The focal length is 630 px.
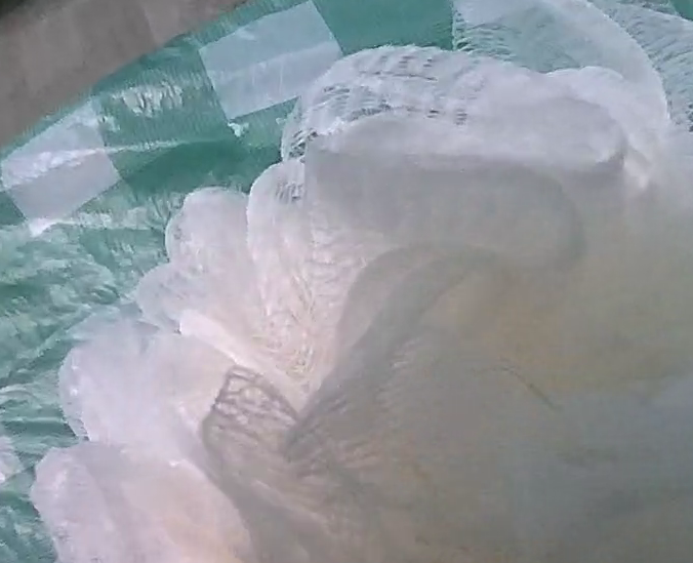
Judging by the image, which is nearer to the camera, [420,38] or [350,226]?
[350,226]

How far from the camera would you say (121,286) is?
16.6 centimetres

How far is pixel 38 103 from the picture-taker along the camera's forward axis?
3.184 ft

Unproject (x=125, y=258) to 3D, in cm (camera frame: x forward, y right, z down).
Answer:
(16.7, -6.1, -0.7)

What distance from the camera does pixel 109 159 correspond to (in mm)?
170

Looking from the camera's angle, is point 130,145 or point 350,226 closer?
point 350,226

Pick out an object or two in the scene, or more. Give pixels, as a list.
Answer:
- white mesh bath loofah (500, 327)

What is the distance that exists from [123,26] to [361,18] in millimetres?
964

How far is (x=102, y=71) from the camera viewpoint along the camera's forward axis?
0.963 meters

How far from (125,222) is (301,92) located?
5.9 cm

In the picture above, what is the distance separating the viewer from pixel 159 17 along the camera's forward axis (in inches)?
37.92

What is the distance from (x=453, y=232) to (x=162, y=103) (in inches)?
4.20

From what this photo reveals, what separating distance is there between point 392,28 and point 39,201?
0.371 ft

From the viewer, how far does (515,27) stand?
16.2 cm

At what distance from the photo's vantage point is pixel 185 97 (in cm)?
17.0

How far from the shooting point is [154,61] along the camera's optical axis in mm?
173

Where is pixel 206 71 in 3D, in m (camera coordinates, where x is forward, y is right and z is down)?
(0.170, -0.041, -0.060)
